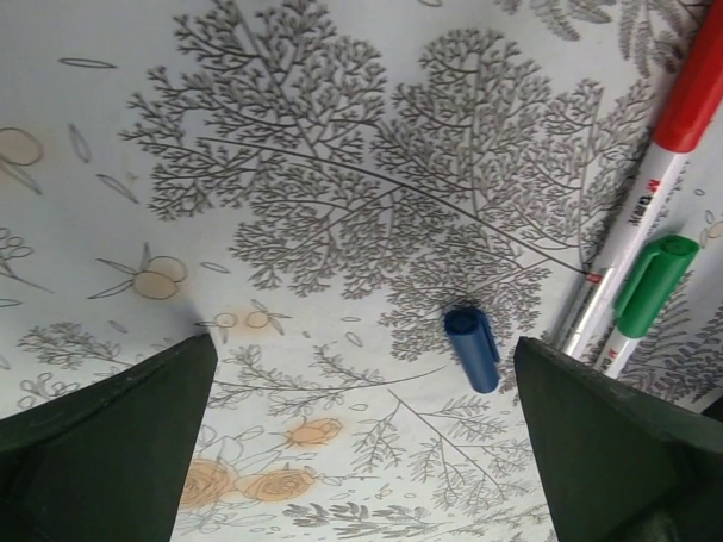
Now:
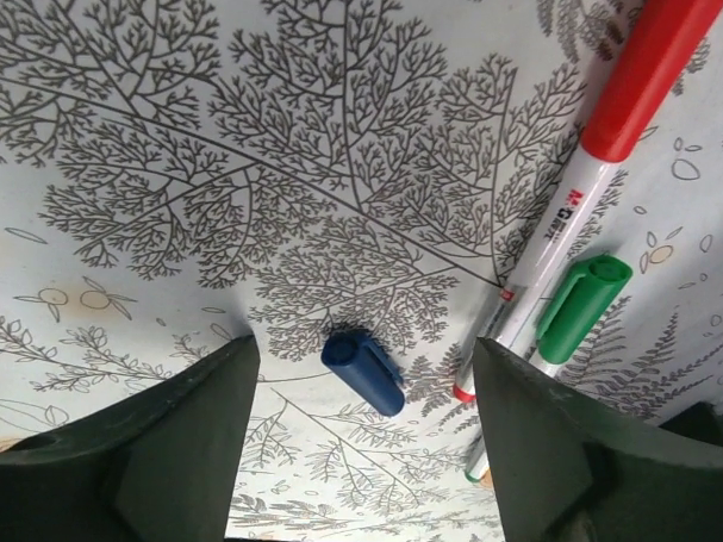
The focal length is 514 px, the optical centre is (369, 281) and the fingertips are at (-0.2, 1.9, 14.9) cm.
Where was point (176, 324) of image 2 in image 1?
[319, 335]
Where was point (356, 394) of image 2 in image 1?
[464, 381]
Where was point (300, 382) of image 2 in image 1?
[413, 382]
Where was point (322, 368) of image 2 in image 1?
[433, 364]
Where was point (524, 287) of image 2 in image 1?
[611, 269]
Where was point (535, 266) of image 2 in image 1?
[621, 248]
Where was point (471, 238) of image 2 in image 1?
[562, 232]
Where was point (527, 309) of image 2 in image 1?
[613, 288]
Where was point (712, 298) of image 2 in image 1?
out of view
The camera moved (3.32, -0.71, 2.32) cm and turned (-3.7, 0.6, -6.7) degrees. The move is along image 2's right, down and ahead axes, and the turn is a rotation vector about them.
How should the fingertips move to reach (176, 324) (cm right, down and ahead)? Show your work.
Same point in image 1: (319, 335)
Lens distortion: small
Without the rotation = (319, 335) rotated by (3.7, -0.6, 6.7) degrees = (310, 295)
Shift in x = 310 - 176 = 134 px
Pixels from centre = 310 - 369 = -59 px
Depth = (focal length · move right - pixels from centre · move ahead) / shift = (514 · 3.32 - (-59) · 2.32) / 134 = (1706.48 - (-136.88)) / 134 = 1843.36 / 134 = 13.8 cm
Right of the camera = (x - centre x) · depth / focal length = (176 - 369) · 13.8 / 514 = -5.2 cm
Down from the camera = (y - centre y) · depth / focal length = (324 - 281) · 13.8 / 514 = 1.2 cm
From the fingertips = (right, down, depth) - fingertips = (-5.2, 1.2, 13.8) - (-0.2, 1.9, 14.9) = (-5.0, -0.7, -1.1) cm
Between the fingers? maybe
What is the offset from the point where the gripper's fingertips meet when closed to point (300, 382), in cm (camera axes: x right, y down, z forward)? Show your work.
Same point in image 1: (413, 382)
Lens distortion: small
Without the rotation = (413, 382) rotated by (3.7, -0.6, 6.7) degrees = (397, 352)
Shift in x = 397 - 300 = 97 px
Pixels from centre = 397 - 369 = 28 px
Depth = (focal length · move right - pixels from centre · move ahead) / shift = (514 · 3.32 - 28 · 2.32) / 97 = (1706.48 - 64.96) / 97 = 1641.52 / 97 = 16.9 cm
Right of the camera = (x - centre x) · depth / focal length = (300 - 369) · 16.9 / 514 = -2.3 cm
Down from the camera = (y - centre y) · depth / focal length = (382 - 281) · 16.9 / 514 = 3.3 cm
From the fingertips = (right, down, depth) - fingertips = (-2.3, 3.3, 16.9) - (-0.2, 1.9, 14.9) = (-2.1, 1.4, 2.0) cm
Between the fingers? no
